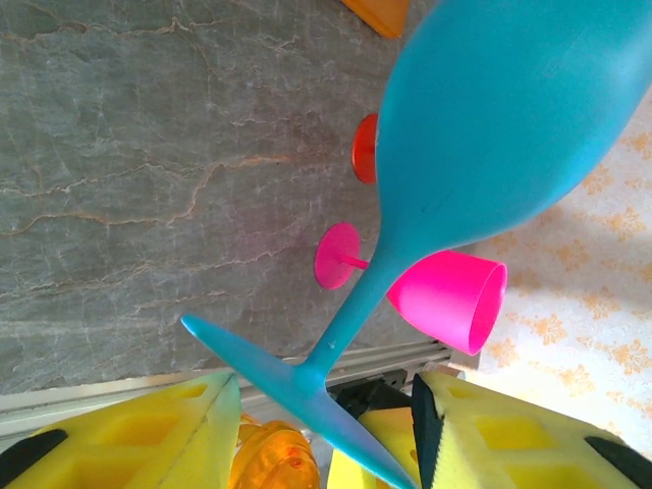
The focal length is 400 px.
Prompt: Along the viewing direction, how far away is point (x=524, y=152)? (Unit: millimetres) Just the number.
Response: 105

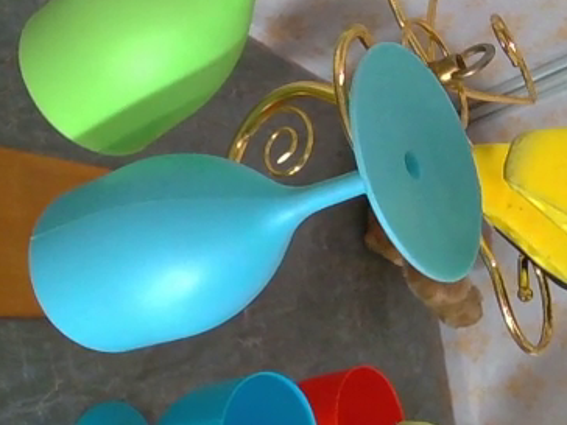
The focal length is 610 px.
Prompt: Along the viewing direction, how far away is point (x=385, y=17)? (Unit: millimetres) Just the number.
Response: 756

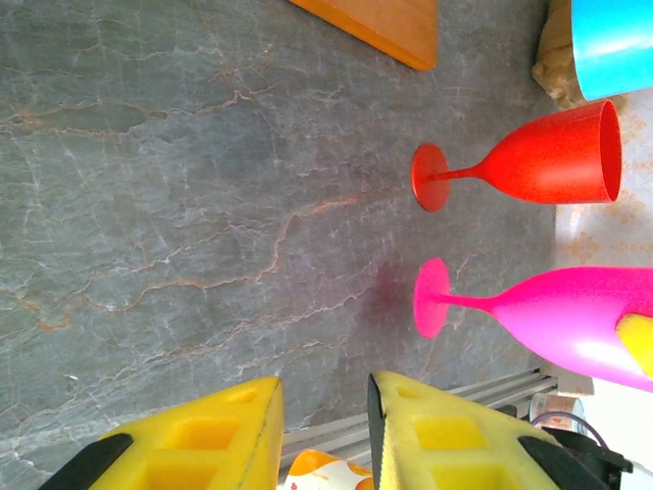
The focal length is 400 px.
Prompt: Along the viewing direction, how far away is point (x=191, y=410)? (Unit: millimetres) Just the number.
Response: 73

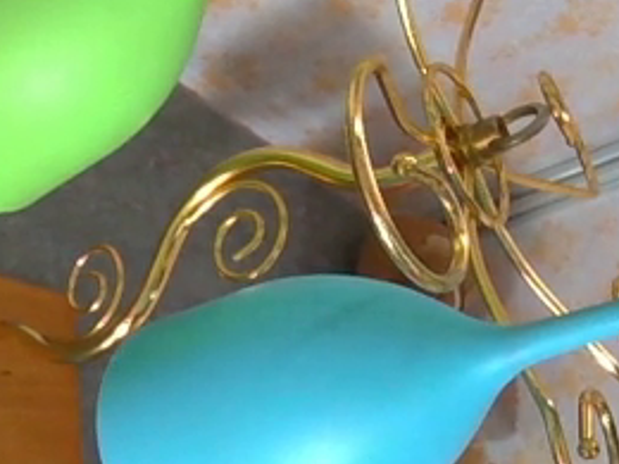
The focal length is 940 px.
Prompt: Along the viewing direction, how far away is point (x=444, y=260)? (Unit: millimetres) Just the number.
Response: 796

